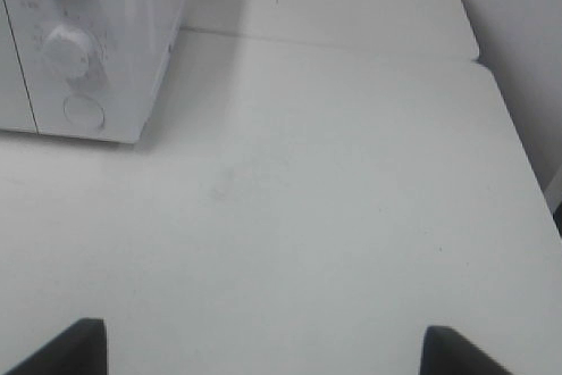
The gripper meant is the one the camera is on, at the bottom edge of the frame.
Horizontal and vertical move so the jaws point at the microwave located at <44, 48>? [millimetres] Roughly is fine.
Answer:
Left by 168 millimeters / up by 34 millimeters.
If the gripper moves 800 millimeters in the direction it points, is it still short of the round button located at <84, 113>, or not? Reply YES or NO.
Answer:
NO.
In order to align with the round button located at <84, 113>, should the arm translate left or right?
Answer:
Left.
